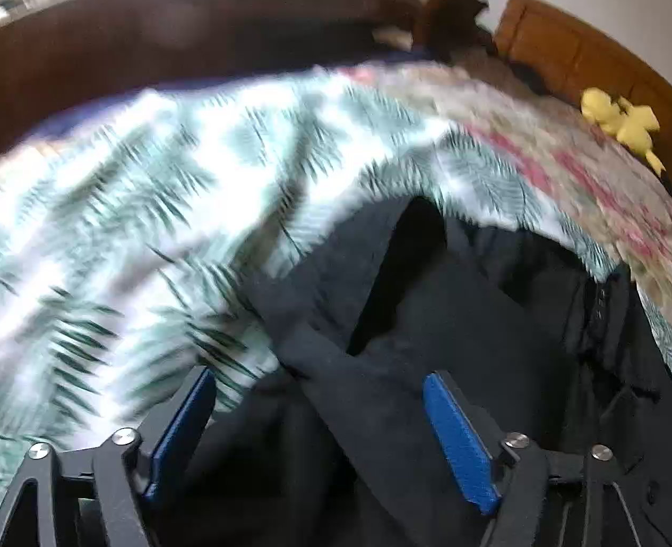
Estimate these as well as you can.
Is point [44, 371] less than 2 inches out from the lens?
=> no
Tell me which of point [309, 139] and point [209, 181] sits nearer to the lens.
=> Pretty sure it's point [209, 181].
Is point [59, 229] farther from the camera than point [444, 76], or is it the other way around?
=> It's point [444, 76].
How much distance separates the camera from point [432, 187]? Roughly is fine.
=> Somewhere near 13 inches.
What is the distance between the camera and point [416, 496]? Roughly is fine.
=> Around 5 inches.
